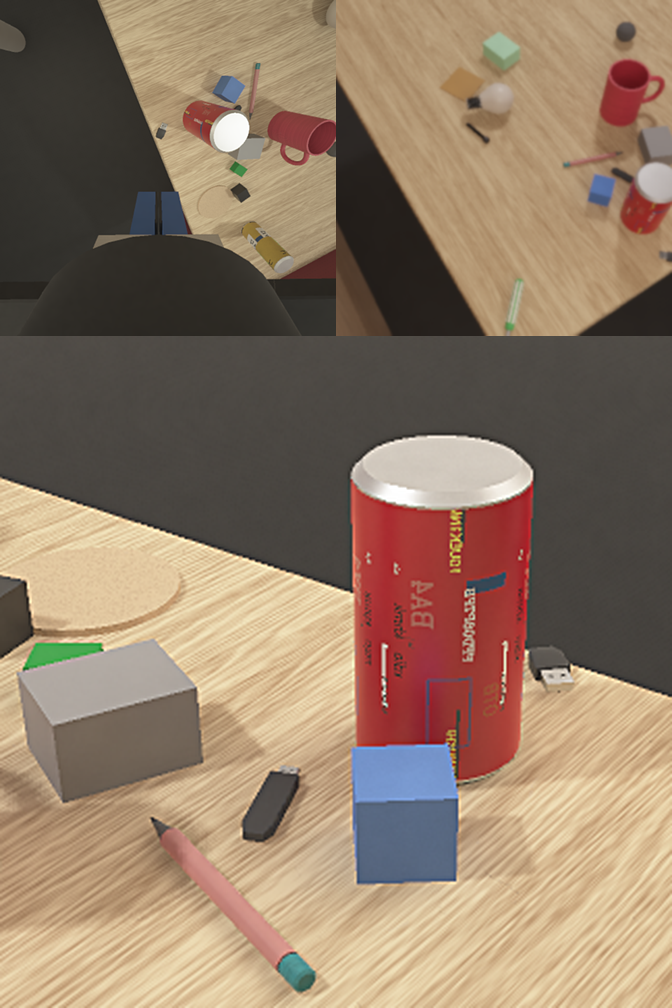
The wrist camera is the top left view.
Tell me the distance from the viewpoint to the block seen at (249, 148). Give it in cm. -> 44.0 centimeters
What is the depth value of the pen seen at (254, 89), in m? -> 0.417 meters
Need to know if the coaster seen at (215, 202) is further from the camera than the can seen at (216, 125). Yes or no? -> Yes
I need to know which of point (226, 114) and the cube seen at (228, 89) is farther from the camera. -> The cube seen at (228, 89)
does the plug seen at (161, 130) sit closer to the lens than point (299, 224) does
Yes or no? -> Yes
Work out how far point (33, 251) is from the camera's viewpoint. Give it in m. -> 1.228 meters
